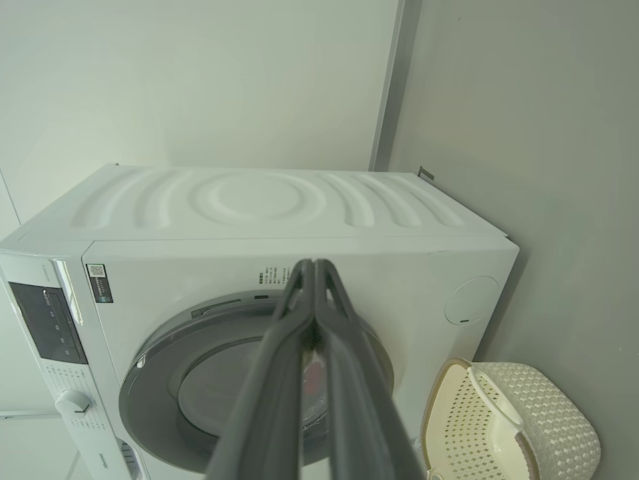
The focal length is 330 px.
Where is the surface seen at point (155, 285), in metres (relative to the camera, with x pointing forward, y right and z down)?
(0.442, -0.230, 0.062)

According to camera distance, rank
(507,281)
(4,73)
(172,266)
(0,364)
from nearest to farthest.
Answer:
(172,266), (507,281), (4,73), (0,364)

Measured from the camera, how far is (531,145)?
1.901ft

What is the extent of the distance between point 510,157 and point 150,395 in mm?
747

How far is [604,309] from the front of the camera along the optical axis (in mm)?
432

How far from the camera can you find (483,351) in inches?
25.19

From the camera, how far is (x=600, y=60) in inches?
18.57

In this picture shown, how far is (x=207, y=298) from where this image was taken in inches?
18.56

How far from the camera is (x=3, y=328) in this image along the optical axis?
1.04 meters

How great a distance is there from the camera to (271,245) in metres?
0.49

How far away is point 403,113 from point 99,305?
37.72 inches

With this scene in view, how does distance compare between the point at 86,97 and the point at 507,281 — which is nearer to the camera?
the point at 507,281

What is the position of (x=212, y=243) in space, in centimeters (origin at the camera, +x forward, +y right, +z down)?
(48.4, -16.1, 0.4)

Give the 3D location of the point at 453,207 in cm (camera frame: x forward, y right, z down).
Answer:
(70.0, 27.8, -6.9)

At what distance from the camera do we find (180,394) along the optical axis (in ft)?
1.74

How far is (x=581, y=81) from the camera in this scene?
0.50 meters

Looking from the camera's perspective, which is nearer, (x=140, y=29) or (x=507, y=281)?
(x=507, y=281)

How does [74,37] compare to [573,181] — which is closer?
[573,181]

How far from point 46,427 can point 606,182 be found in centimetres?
193.4

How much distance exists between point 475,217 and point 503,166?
10.4cm

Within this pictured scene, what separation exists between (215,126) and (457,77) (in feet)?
2.02

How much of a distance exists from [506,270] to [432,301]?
0.14 m

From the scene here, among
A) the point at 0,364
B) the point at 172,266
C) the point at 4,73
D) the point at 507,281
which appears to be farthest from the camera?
the point at 0,364
